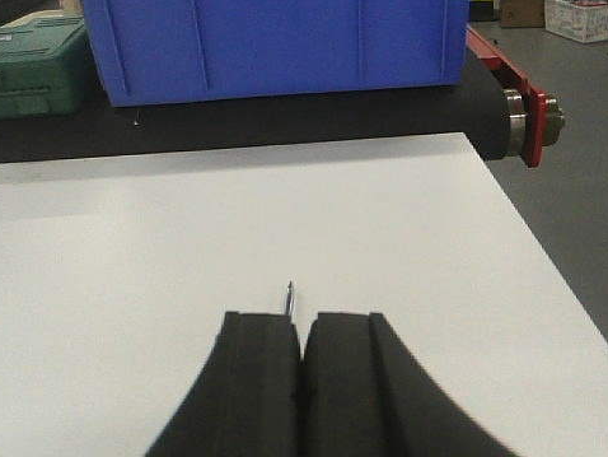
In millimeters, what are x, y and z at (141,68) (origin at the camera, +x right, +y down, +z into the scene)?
(-196, -194, 753)

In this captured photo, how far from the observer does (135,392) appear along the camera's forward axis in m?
0.404

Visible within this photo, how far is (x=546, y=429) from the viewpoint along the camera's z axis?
0.354 m

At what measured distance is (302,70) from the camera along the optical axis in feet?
2.471

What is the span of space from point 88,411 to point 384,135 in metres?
0.473

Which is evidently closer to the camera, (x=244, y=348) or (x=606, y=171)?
(x=244, y=348)

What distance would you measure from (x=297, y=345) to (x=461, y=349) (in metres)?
0.331

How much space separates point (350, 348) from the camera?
0.104 metres

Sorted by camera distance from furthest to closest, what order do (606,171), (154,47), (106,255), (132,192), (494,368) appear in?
(606,171) > (154,47) > (132,192) > (106,255) > (494,368)

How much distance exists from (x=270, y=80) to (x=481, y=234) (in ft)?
1.148

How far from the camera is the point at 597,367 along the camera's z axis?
391mm

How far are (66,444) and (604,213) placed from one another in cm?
199.6

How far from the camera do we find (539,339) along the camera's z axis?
0.417 meters

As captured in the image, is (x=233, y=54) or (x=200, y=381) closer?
(x=200, y=381)

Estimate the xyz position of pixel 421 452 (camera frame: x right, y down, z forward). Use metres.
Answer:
(0.014, 0.026, 0.077)

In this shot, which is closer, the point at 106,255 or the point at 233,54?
the point at 106,255

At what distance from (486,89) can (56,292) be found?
0.540 metres

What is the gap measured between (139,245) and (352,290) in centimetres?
20.6

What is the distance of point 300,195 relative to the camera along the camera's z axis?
0.629m

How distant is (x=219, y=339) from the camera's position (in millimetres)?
104

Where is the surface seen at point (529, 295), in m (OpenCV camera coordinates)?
(0.162, 0.048, 0.457)

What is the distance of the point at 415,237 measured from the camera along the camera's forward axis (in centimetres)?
53.9

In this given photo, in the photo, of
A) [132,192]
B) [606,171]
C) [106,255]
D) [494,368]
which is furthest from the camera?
[606,171]
